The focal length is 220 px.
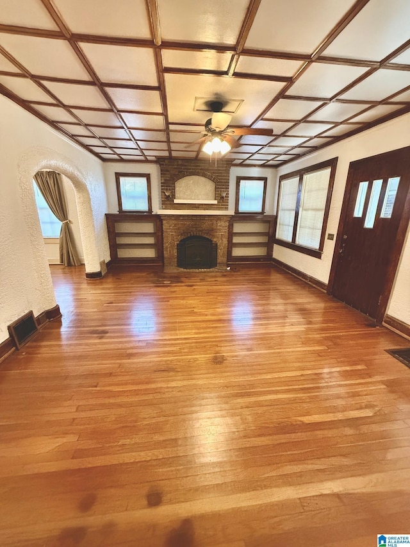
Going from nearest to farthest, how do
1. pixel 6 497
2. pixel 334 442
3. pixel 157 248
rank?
1. pixel 6 497
2. pixel 334 442
3. pixel 157 248

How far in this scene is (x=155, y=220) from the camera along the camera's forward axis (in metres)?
5.89

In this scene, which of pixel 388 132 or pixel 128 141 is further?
pixel 128 141

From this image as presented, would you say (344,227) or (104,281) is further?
(104,281)

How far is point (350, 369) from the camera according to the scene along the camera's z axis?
2168 mm

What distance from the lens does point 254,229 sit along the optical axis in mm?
6461

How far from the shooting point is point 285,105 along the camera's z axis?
8.52ft

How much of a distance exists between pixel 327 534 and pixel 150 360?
5.68 ft

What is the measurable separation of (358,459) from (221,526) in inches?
37.5

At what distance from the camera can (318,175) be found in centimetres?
434

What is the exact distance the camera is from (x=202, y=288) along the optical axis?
14.5 ft

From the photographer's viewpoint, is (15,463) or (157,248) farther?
(157,248)

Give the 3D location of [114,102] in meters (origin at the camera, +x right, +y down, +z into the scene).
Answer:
(-1.05, -2.00, 2.53)

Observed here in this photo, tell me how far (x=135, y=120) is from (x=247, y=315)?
10.6 feet

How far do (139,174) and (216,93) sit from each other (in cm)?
375

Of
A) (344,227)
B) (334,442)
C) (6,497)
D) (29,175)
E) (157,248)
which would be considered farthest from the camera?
(157,248)

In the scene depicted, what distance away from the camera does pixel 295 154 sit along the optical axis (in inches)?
186

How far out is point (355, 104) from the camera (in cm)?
255

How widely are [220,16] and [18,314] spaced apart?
10.9 feet

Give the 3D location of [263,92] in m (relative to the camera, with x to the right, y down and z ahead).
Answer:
(0.63, -1.94, 2.31)

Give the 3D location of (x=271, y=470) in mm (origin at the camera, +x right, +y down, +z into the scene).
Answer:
(406, 1206, 1322)

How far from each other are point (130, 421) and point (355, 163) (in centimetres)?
445

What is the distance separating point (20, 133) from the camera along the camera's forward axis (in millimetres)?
2549
